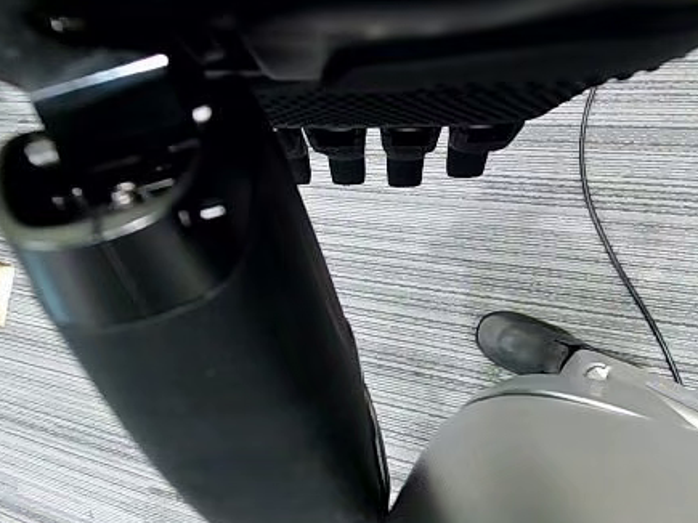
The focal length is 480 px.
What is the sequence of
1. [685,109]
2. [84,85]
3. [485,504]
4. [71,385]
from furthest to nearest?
[71,385]
[685,109]
[485,504]
[84,85]

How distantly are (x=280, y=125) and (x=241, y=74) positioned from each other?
0.021 m

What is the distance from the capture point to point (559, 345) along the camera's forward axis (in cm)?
53.2

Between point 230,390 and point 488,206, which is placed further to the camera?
point 488,206

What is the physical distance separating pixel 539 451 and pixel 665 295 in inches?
20.50

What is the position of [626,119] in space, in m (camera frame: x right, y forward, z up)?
(0.329, 0.563, 0.168)

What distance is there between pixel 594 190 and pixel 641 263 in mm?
101

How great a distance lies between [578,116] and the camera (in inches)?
22.89

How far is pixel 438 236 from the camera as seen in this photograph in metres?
0.620

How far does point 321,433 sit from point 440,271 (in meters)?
0.551

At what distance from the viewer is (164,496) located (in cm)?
71.5

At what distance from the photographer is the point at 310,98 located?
7.4 cm

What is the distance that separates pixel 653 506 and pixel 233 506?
64mm

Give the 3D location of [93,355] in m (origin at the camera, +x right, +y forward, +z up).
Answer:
(-0.032, 0.063, -0.012)

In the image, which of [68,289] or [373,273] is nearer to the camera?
[68,289]

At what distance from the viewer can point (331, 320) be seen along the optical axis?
7.2 centimetres

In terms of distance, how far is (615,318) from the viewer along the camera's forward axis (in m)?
0.537

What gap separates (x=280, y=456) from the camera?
0.239 ft

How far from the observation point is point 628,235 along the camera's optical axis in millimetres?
544

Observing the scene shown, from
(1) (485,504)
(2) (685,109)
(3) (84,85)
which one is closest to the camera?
(3) (84,85)

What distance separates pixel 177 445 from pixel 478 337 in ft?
1.780

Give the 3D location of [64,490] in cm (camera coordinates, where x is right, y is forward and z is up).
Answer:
(-44.2, 77.0, -35.7)
